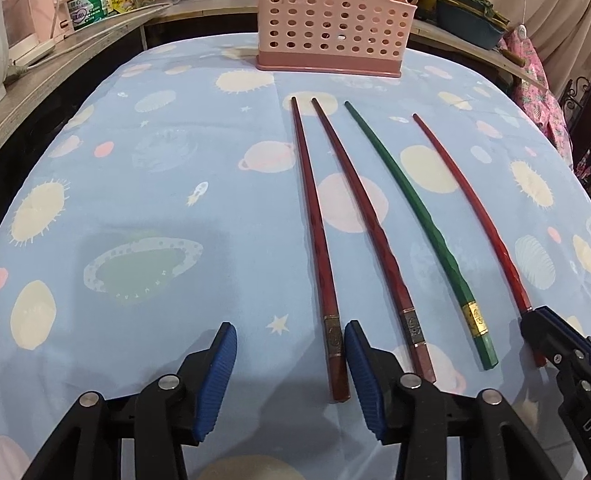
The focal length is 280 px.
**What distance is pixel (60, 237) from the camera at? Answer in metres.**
Estimated at 0.145 metres.

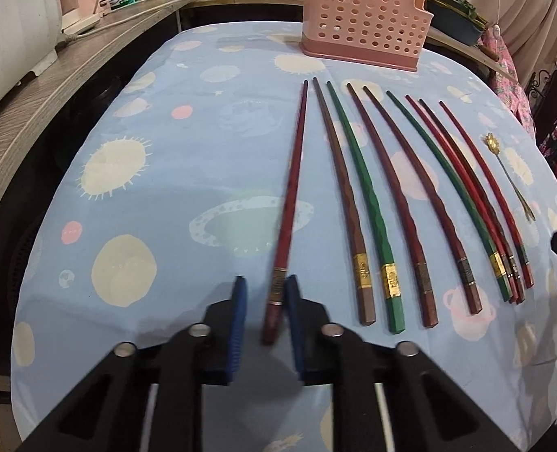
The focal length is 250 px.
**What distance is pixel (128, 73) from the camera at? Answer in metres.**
Estimated at 0.359 metres.

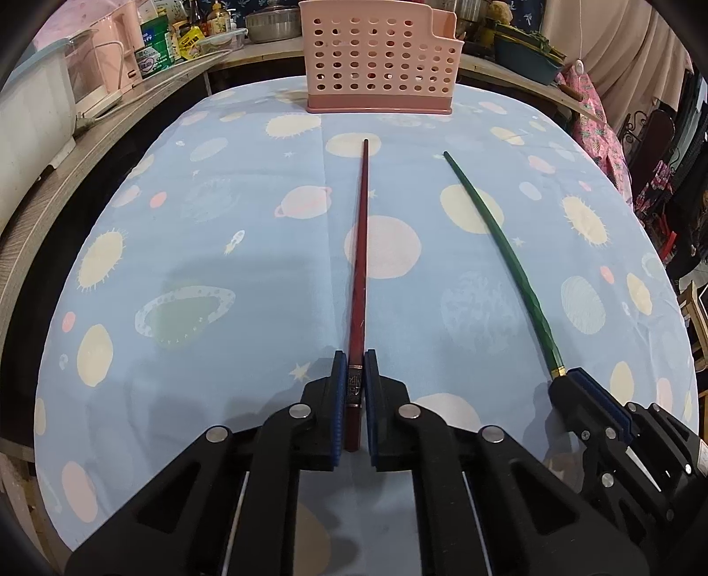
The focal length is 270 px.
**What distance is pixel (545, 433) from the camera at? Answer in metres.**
Estimated at 0.105 metres.

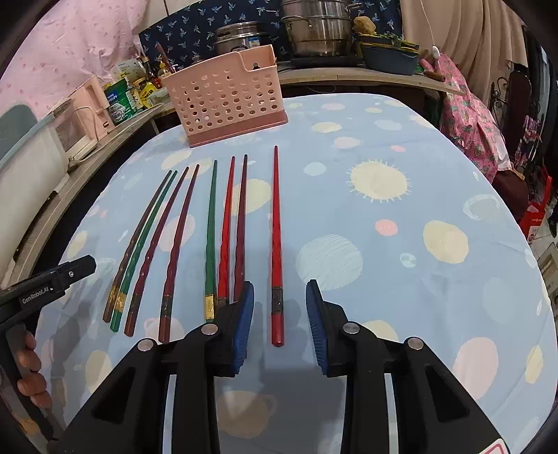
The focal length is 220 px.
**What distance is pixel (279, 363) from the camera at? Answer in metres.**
Estimated at 0.116 metres.

